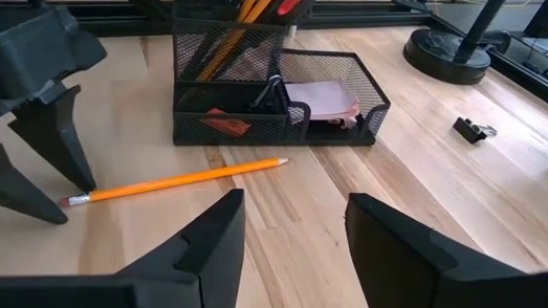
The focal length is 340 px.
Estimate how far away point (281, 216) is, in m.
0.275
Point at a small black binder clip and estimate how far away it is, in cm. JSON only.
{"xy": [474, 132], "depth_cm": 39.0}
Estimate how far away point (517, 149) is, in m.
0.397
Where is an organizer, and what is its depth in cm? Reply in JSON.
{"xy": [222, 116], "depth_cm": 30.2}
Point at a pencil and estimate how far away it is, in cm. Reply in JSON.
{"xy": [99, 195], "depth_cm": 26.0}
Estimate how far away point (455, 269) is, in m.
0.058
